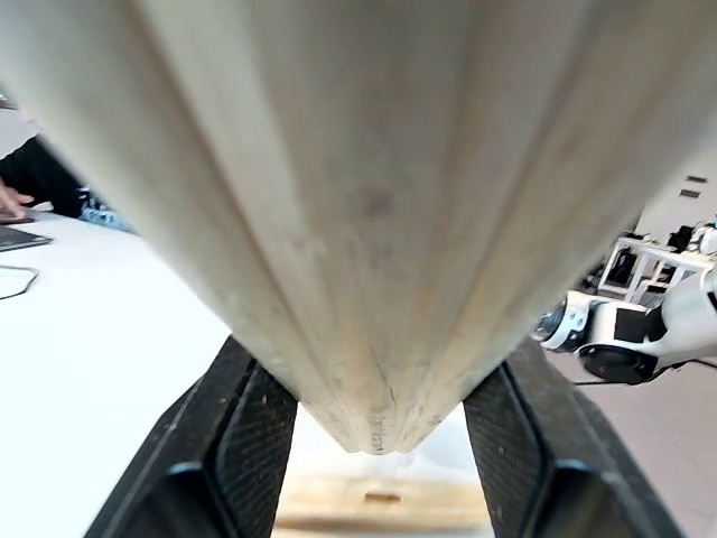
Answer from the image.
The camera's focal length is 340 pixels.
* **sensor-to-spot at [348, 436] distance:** 4 in
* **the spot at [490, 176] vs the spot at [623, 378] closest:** the spot at [490, 176]
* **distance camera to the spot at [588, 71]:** 1 in
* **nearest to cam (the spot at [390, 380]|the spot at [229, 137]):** the spot at [229, 137]
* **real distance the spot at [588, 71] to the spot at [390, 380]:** 2 in
